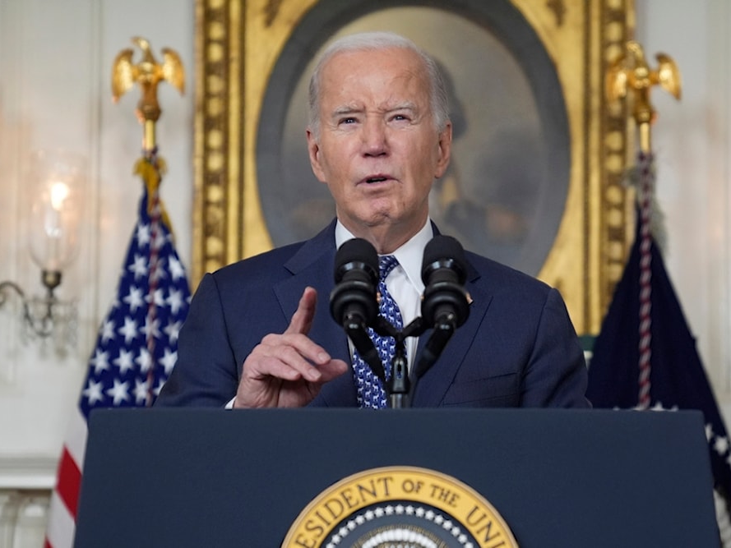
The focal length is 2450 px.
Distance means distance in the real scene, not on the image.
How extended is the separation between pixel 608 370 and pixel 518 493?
677cm

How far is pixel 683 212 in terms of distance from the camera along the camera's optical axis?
10344 mm

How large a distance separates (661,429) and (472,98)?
7535mm

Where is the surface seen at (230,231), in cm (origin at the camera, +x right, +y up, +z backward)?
(-56, 18, -1022)

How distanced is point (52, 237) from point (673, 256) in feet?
8.54

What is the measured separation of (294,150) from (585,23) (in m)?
1.35

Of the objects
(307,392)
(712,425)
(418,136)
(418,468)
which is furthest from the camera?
(712,425)

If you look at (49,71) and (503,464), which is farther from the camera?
(49,71)

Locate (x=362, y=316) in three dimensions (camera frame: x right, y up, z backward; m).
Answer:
(0.00, -0.06, -3.21)

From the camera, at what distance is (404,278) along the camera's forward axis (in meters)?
4.98

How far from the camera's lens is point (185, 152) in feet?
33.9

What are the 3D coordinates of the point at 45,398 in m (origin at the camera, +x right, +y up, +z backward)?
(-1.32, -0.51, -10.13)

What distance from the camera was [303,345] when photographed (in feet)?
11.2

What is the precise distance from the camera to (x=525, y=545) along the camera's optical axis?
9.29ft

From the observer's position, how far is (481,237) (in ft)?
33.9

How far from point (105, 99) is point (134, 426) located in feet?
24.5

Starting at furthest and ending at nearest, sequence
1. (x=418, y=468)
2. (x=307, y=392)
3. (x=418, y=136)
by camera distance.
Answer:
(x=418, y=136)
(x=307, y=392)
(x=418, y=468)

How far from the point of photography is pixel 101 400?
962 cm

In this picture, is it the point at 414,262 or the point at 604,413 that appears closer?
the point at 604,413

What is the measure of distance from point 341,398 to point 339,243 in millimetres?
621

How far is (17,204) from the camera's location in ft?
33.6

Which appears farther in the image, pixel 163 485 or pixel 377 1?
pixel 377 1

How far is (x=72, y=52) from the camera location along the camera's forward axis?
10.4m
